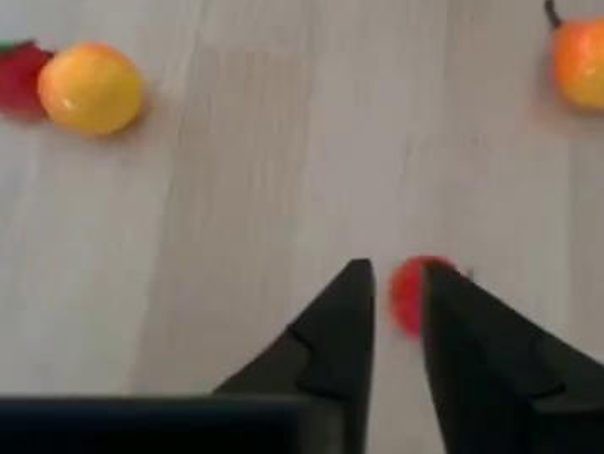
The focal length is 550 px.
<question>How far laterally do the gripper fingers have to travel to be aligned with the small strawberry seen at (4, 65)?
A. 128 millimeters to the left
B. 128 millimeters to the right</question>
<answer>A. 128 millimeters to the left</answer>
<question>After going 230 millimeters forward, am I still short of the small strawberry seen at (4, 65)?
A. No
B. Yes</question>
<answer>A. No</answer>
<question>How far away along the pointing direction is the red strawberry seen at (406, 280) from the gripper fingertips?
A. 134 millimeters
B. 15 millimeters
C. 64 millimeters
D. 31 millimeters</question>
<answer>C. 64 millimeters</answer>
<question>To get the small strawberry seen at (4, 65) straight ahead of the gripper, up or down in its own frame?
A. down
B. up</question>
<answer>B. up</answer>
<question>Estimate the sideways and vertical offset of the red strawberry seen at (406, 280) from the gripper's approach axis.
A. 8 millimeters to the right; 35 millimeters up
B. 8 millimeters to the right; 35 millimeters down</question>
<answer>B. 8 millimeters to the right; 35 millimeters down</answer>
